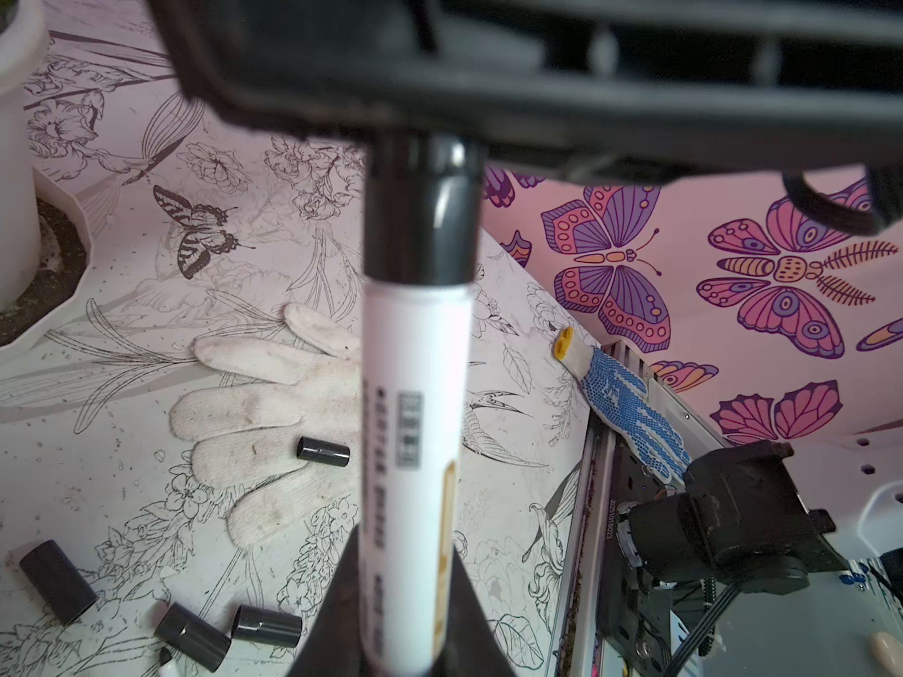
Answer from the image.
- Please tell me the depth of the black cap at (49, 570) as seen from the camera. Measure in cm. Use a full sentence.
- The black cap at (49, 570) appears at a camera distance of 17.0 centimeters.
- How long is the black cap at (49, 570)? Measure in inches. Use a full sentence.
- The estimate for the length of the black cap at (49, 570) is 1.4 inches.
